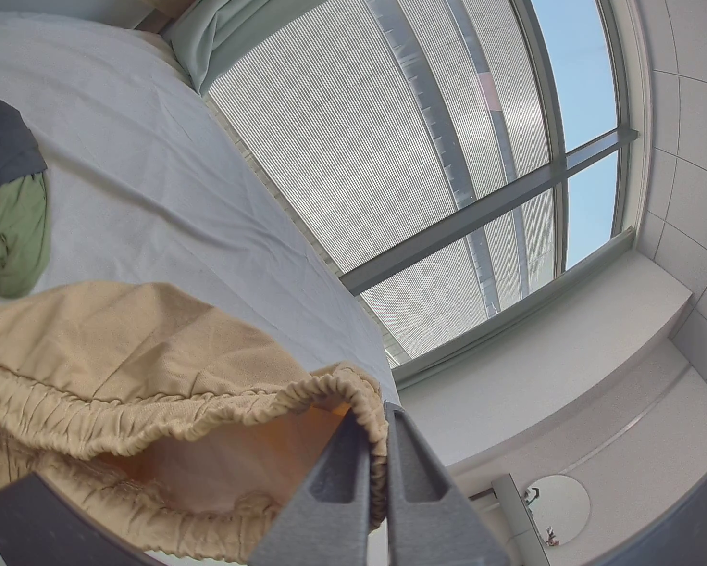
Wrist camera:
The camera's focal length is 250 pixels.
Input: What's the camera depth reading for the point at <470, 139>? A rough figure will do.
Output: ~1138mm
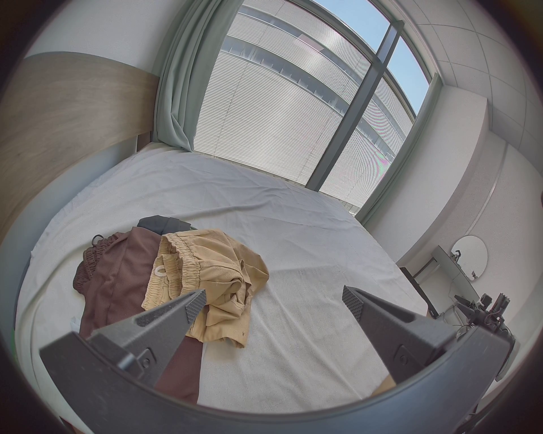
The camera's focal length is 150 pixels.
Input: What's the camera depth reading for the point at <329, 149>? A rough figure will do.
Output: ~1392mm
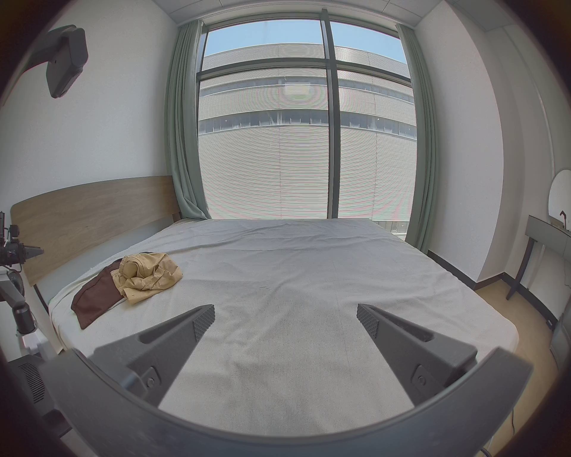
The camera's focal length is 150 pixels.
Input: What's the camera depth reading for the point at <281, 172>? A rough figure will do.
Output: ~1448mm
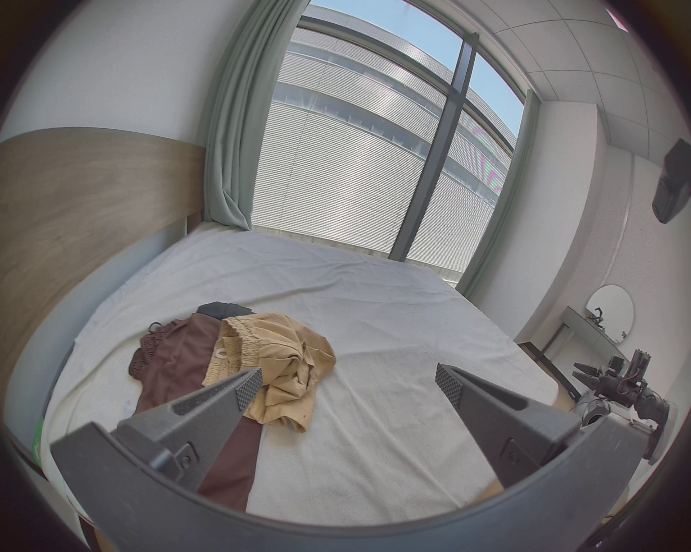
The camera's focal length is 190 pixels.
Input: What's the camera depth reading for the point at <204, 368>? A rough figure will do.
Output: ~274mm
